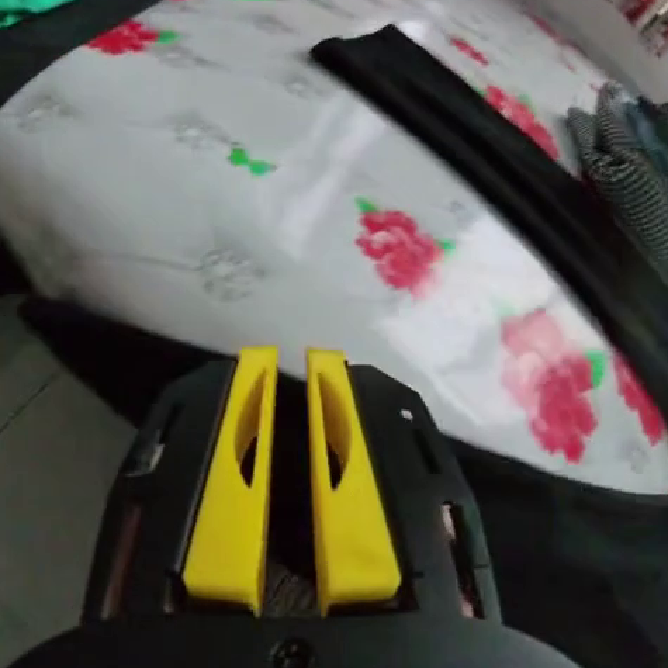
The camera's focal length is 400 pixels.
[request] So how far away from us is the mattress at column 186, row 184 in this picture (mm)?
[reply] 237 mm
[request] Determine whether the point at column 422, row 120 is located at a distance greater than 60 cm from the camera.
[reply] No
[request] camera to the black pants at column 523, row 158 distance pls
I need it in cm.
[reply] 42.8 cm
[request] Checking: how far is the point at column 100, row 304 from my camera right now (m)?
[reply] 0.204 m
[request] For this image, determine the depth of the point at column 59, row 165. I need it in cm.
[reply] 20.7 cm
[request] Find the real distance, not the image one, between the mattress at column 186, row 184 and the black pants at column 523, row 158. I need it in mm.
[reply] 397 mm
